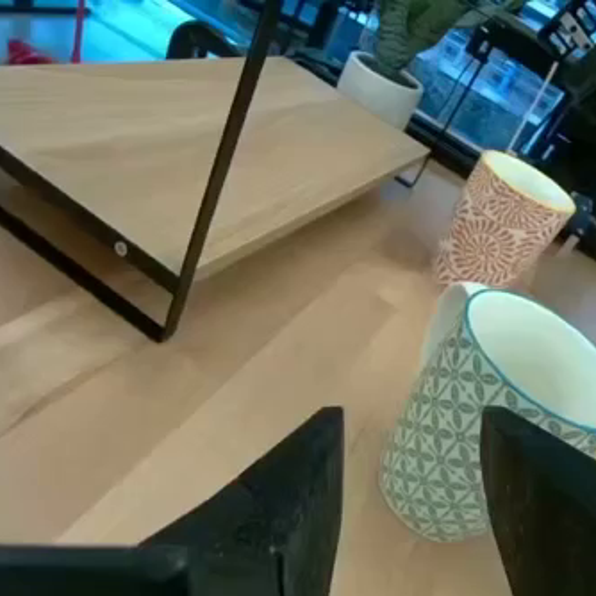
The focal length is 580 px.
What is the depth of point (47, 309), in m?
0.289
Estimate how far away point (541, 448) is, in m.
0.086
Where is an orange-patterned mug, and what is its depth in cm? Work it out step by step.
Location: (516, 207)
Opposite edges: (455, 208), (540, 250)
Span in pixels = √((540 - 455)² + (250 - 208)²) = 95 px
Real span ≈ 7.4 cm
Depth = focal length · real span / span in pixels = 580 · 7.4 / 95 = 45.2 cm
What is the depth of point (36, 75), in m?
0.361
